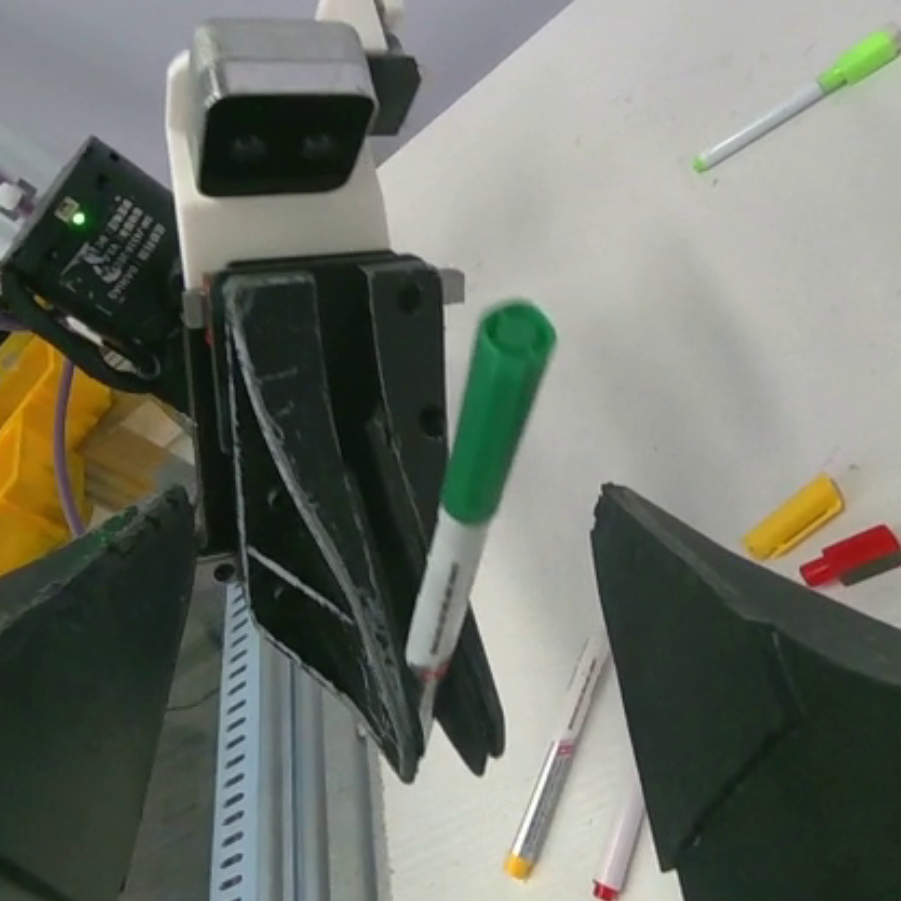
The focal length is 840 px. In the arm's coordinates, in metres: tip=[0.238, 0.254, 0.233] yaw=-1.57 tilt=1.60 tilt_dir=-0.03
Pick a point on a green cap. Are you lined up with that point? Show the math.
Green cap: at (513, 351)
Where the gripper would land if lowered vertically: (440, 530)
Error right in the image: about 0.038 m
Error up in the image: about -0.001 m
Image right, in the arm's axes = (cos(yaw), sin(yaw)) = (cos(-1.57), sin(-1.57)) = (0.001, -1.000)
Image up, in the arm's axes = (-sin(yaw), cos(yaw)) = (1.000, 0.001)
Move = error right * image right + error up * image up = 0.038 * (0.001, -1.000) + (-0.001) * (1.000, 0.001) = (-0.001, -0.038) m
Target = tip + move = (0.238, 0.254) + (-0.001, -0.038) = (0.237, 0.216) m
Distance to move = sqrt((-0.001)^2 + (-0.038)^2) = 0.038 m
Lined up (within 0.02 m)? 0.038 >= 0.02, so no
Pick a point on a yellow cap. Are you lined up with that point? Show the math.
Yellow cap: at (815, 504)
Where the gripper would land if lowered vertically: (440, 530)
Error right in the image: about 0.028 m
Error up in the image: about 0.097 m
Image right, in the arm's axes = (cos(yaw), sin(yaw)) = (cos(-1.57), sin(-1.57)) = (0.001, -1.000)
Image up, in the arm's axes = (-sin(yaw), cos(yaw)) = (1.000, 0.001)
Move = error right * image right + error up * image up = 0.028 * (0.001, -1.000) + 0.097 * (1.000, 0.001) = (0.097, -0.028) m
Target = tip + move = (0.238, 0.254) + (0.097, -0.028) = (0.335, 0.226) m
Distance to move = sqrt(0.097^2 + (-0.028)^2) = 0.101 m
Lined up (within 0.02 m)? 0.101 >= 0.02, so no
